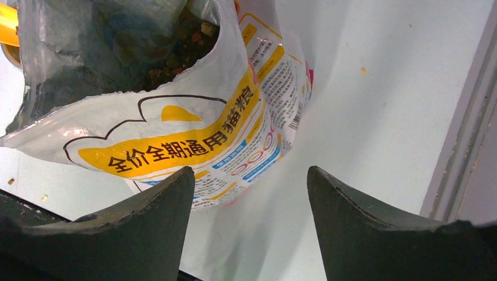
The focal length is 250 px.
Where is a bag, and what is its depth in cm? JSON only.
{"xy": [213, 123], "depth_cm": 15.3}
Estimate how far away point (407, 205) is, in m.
0.40
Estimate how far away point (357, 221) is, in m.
0.08
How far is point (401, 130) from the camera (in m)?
0.40
